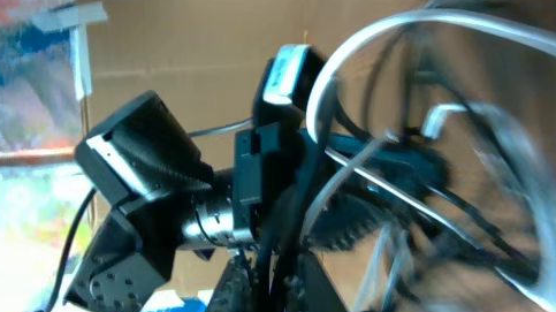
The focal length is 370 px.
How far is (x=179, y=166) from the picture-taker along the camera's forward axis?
0.814 feet

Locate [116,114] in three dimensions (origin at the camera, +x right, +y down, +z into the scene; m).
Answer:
(-0.108, -0.028, 0.244)

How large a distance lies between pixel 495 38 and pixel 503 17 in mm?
16

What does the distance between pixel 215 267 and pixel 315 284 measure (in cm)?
95.0

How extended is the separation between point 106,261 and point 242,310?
8.81 inches

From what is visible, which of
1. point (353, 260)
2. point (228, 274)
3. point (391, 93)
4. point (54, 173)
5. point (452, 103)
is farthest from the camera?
point (54, 173)

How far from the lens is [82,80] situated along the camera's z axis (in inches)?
37.14

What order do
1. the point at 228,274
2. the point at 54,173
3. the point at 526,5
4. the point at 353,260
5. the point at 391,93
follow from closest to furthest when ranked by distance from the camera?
1. the point at 228,274
2. the point at 526,5
3. the point at 391,93
4. the point at 353,260
5. the point at 54,173

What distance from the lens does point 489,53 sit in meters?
0.291

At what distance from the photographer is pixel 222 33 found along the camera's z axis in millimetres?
972

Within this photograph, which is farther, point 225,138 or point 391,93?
point 225,138

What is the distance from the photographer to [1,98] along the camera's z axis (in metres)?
0.928

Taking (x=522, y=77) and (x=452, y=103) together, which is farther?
(x=452, y=103)

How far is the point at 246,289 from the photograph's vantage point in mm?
77

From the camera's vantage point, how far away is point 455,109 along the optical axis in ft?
1.106

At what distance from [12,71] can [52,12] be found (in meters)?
0.189

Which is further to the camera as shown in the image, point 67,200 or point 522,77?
point 67,200

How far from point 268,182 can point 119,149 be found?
0.328 feet

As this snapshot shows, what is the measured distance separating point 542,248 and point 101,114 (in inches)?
37.46

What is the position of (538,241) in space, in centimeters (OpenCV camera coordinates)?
(17.4, 5.7, 25.8)

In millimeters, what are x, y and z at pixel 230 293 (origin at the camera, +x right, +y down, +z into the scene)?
(-10, 28, 76)

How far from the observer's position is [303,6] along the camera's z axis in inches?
39.14

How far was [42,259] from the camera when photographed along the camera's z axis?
93.5 centimetres
